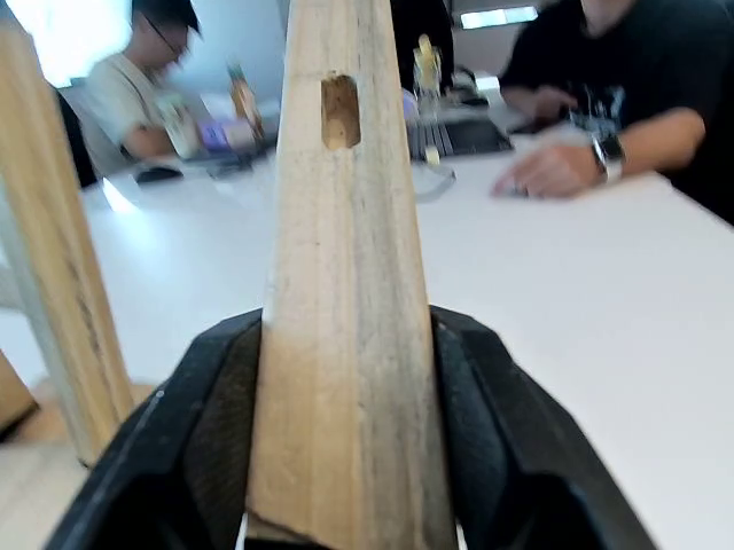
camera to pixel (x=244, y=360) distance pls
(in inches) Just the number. 2.9
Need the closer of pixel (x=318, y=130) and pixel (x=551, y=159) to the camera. pixel (x=318, y=130)
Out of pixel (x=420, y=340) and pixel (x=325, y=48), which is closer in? pixel (x=420, y=340)
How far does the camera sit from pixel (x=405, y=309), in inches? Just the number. 3.2
